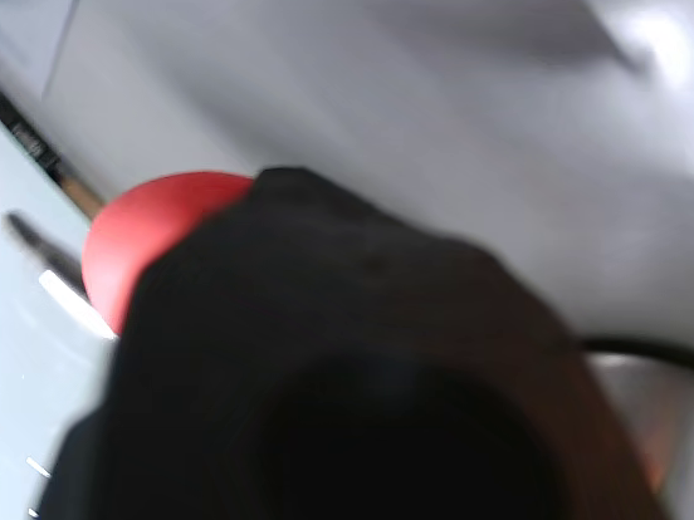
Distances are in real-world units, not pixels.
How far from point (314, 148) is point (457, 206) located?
6.6cm

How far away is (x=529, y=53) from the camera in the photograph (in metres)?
0.143

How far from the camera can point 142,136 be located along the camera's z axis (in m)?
0.303

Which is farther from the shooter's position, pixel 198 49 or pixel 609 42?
pixel 198 49

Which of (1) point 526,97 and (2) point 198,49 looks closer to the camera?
(1) point 526,97

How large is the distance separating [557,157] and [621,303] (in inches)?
2.92

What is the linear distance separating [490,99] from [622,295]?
3.81 inches

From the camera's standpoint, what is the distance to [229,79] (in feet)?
0.737

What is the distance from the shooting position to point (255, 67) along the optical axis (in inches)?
8.29

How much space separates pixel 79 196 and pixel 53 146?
0.167 ft

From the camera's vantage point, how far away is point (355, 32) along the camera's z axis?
17.2cm

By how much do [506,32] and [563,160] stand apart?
49 millimetres

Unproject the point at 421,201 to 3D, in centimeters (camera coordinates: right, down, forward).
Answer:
(3.1, -2.4, 22.1)

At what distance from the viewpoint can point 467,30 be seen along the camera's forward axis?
0.488 ft

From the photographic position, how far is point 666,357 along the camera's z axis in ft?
0.668

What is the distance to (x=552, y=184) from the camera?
0.177 metres

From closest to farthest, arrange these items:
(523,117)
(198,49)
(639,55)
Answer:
1. (639,55)
2. (523,117)
3. (198,49)

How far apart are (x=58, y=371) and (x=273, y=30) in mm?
328

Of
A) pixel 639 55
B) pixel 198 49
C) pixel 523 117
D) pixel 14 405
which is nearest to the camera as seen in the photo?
pixel 639 55

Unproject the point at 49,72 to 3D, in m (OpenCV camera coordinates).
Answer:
(-0.203, -0.130, 0.304)

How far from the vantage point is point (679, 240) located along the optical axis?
160 mm

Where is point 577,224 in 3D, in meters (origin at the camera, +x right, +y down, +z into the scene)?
(0.084, -0.013, 0.183)
